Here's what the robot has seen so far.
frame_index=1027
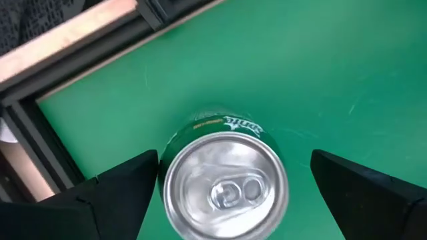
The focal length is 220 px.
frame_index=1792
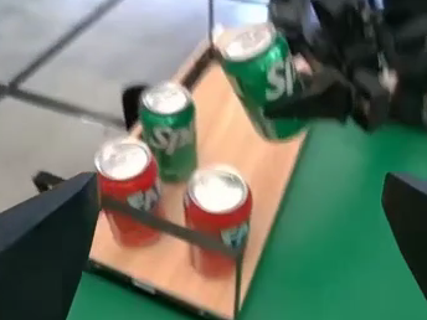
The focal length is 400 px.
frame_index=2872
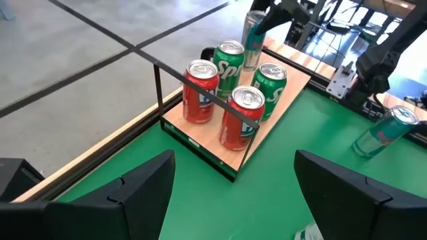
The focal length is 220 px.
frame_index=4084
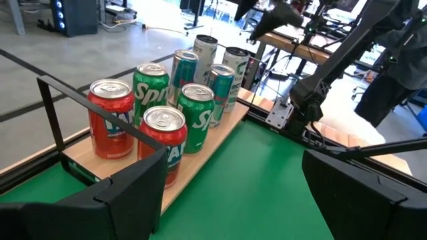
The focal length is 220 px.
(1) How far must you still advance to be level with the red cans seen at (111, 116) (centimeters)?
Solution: 13.7 cm
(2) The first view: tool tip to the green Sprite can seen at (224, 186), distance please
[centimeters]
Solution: 1.8 cm
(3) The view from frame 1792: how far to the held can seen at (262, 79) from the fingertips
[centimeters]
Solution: 28.8 cm
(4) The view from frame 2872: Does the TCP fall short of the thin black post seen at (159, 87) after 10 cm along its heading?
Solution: yep
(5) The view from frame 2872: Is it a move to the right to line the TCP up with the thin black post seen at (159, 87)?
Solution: nope
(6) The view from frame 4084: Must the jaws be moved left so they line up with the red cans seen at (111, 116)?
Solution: yep
